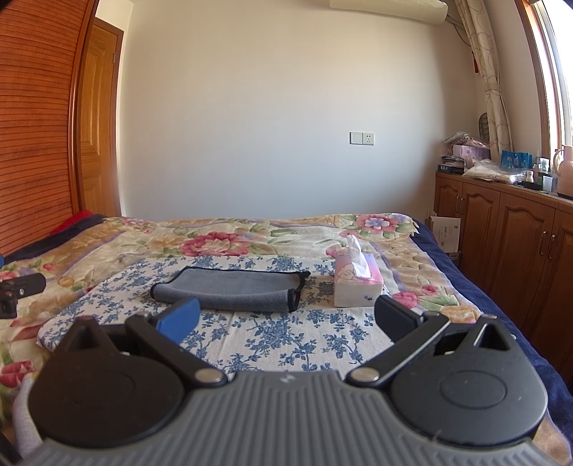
(1) Kindly provide the distance between pixel (224,25) and the pink tissue box at (356,283). Roughly is fine.
Solution: 7 ft
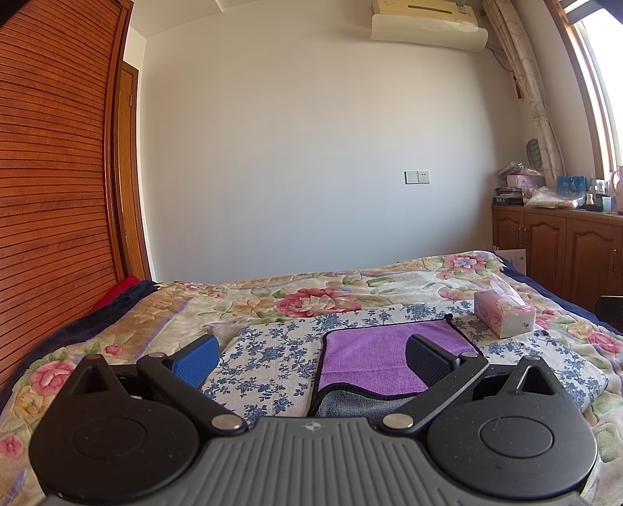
(2) Kindly provide the distance between the floral quilt at (303,300) and pixel (340,207). Roughly is fine.
Solution: 3 ft
